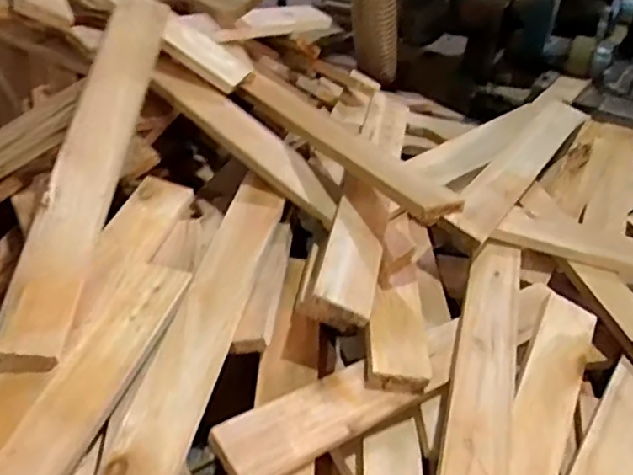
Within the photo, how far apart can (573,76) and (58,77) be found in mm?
1399

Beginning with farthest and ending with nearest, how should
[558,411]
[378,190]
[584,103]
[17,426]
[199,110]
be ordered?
[584,103] → [199,110] → [378,190] → [558,411] → [17,426]

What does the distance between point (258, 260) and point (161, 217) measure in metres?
0.14

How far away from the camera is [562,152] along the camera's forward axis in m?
1.20

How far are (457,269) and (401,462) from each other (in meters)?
0.35

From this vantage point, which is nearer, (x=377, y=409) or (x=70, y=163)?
(x=377, y=409)

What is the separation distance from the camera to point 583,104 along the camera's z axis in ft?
5.95

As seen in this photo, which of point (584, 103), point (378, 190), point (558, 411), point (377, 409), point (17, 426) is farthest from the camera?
point (584, 103)

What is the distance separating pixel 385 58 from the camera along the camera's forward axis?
1.99 meters

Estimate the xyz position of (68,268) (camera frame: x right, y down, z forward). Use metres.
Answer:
(-0.273, 0.034, 0.711)

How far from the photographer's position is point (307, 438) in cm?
64.6

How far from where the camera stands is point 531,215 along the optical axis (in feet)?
3.37

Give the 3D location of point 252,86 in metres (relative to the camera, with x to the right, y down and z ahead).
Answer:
(-0.105, -0.247, 1.039)

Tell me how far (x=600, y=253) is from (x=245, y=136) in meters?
0.59

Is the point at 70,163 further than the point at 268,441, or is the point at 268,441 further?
the point at 70,163

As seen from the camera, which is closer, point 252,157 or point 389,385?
point 389,385

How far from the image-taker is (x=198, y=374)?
26.37 inches

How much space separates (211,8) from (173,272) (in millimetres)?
571

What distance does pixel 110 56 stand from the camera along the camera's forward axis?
0.87 meters

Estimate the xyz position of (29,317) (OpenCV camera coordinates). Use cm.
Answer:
(-29.7, 8.3, 67.1)

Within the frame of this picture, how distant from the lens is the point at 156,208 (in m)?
0.84

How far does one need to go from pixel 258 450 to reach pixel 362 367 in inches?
6.28

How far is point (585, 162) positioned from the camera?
1.23 metres
